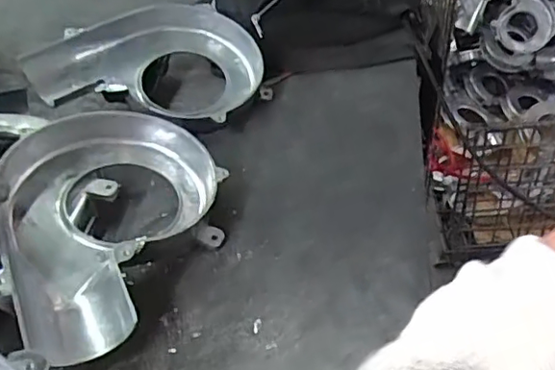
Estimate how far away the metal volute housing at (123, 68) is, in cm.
56.9
